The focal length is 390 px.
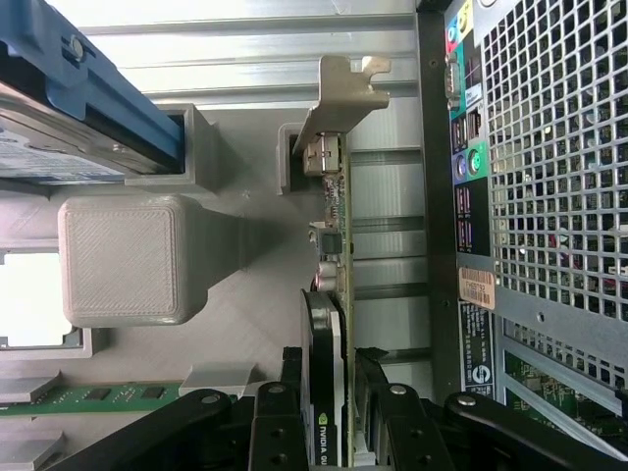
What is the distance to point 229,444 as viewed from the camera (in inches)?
3.78

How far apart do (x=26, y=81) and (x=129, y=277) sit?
48 millimetres

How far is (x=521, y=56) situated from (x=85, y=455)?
180mm

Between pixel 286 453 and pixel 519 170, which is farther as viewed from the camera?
pixel 519 170

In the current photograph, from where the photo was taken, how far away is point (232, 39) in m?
0.225

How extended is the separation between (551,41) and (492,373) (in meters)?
0.166

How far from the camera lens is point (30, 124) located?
102 millimetres

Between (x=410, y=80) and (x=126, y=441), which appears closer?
(x=126, y=441)

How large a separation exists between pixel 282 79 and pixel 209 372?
6.87 inches

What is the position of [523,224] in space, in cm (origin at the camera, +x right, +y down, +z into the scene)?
(8.3, -0.6, 15.1)

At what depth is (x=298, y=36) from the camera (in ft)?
0.741

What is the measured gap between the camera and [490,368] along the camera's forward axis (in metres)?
0.213

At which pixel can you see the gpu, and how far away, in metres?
(326, 340), 0.145 metres

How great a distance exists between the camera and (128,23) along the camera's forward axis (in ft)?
0.735

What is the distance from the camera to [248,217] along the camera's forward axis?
22.2 centimetres

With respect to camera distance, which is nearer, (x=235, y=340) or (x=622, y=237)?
(x=622, y=237)

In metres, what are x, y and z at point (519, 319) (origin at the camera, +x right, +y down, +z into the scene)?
(0.083, 0.032, 0.154)

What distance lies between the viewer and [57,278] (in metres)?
0.203
